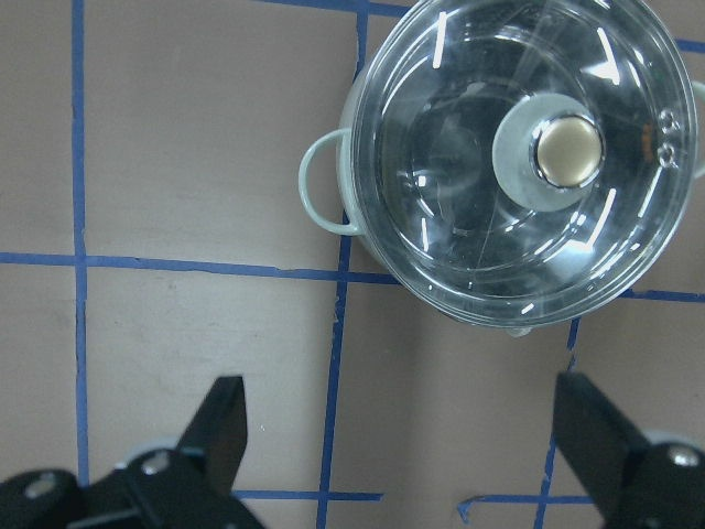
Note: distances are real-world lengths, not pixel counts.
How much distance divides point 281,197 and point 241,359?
0.530ft

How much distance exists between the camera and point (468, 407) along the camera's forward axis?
0.531 m

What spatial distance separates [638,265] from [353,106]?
23.0 centimetres

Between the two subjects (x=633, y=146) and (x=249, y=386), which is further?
(x=249, y=386)

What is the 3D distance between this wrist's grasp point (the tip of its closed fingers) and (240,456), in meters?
0.050

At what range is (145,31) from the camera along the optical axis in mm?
433

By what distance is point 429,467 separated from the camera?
54.1 centimetres

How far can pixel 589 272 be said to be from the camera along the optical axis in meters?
0.379

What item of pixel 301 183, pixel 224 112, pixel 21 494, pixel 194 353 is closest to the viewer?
pixel 21 494

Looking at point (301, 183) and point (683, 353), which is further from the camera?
point (683, 353)

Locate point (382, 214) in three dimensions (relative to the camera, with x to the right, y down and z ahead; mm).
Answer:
(15, -33, 355)

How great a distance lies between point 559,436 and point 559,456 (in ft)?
1.534

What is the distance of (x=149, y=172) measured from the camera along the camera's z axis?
0.456 metres

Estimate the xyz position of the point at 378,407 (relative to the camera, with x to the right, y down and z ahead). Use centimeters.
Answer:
(1.7, 14.6, 52.1)

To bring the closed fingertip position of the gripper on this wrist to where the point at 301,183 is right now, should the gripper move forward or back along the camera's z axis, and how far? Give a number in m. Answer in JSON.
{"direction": "forward", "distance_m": 0.193}

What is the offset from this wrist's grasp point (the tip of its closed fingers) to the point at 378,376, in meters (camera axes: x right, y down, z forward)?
(0.005, 0.075, 0.355)

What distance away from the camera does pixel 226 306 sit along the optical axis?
1.597ft

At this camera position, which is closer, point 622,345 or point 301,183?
point 301,183

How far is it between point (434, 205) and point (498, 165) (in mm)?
81

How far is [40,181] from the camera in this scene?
44.9cm

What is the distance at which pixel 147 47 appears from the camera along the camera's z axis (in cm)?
43.6

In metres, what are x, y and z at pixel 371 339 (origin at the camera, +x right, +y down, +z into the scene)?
(0.010, 0.076, 0.506)

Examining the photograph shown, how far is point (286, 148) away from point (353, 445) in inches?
11.92

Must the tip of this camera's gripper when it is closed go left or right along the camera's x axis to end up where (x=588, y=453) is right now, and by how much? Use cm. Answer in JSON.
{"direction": "right", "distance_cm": 4.3}

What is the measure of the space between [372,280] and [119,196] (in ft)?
0.791

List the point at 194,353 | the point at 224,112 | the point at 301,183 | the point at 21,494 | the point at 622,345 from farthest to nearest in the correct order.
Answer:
the point at 622,345
the point at 194,353
the point at 224,112
the point at 301,183
the point at 21,494

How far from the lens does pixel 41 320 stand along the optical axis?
1.553 ft
